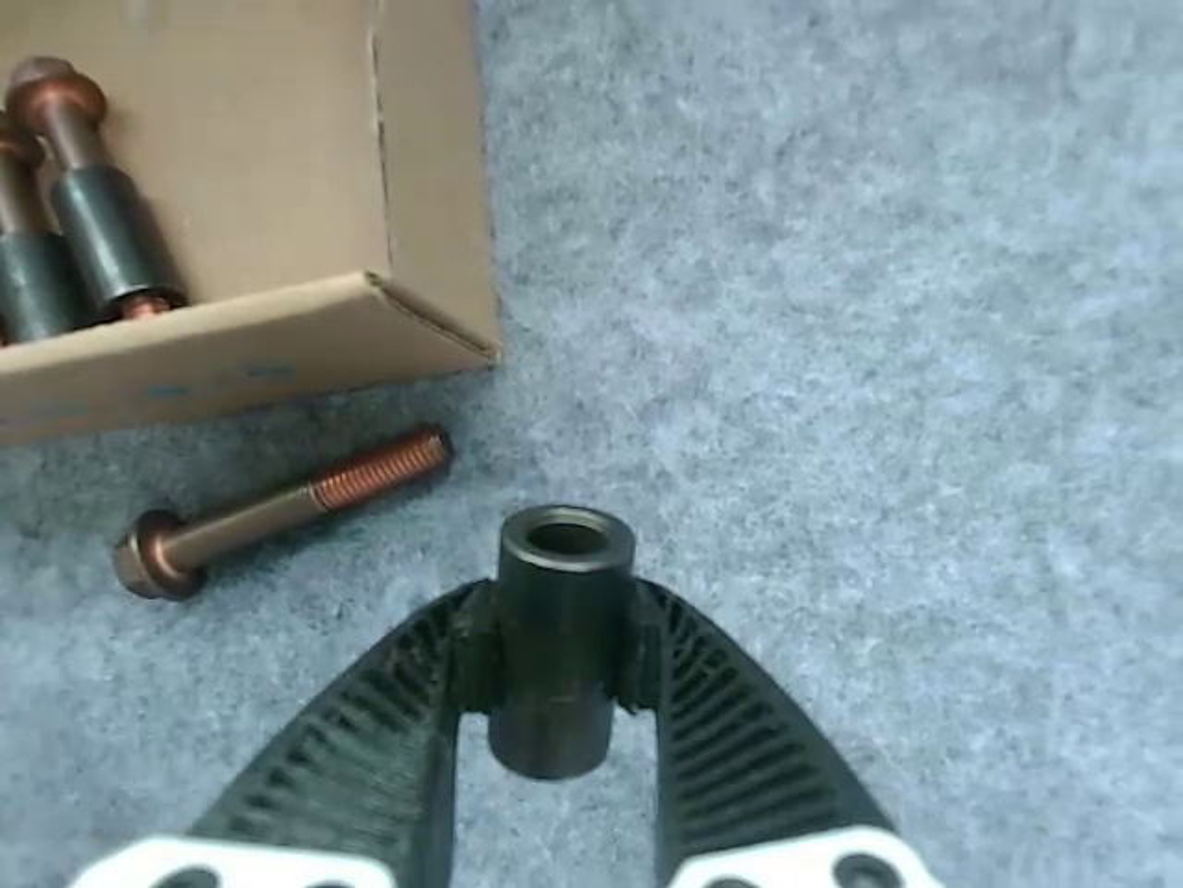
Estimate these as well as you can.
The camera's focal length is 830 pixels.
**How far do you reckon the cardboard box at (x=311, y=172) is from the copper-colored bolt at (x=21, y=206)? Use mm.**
70 millimetres

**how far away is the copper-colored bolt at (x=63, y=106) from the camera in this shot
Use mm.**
193 millimetres

